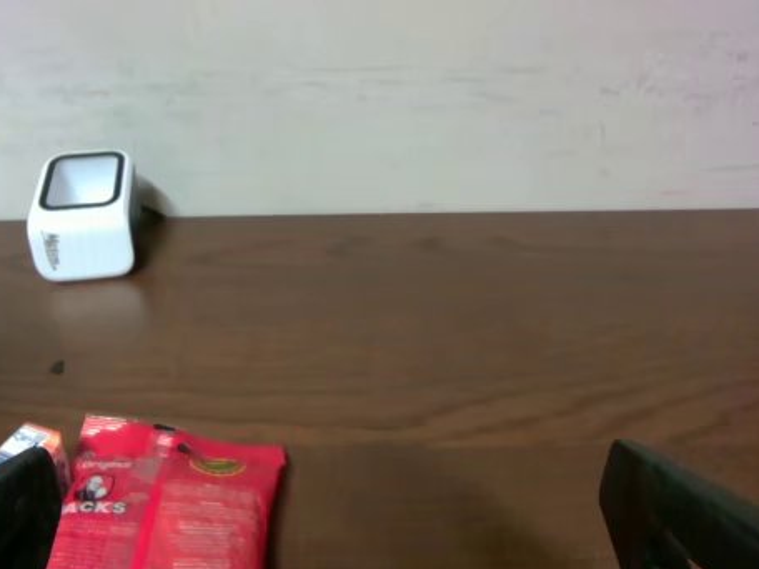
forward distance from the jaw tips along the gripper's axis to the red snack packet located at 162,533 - 10 centimeters
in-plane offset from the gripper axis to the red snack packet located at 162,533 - left by 7 centimeters / down by 12 centimeters
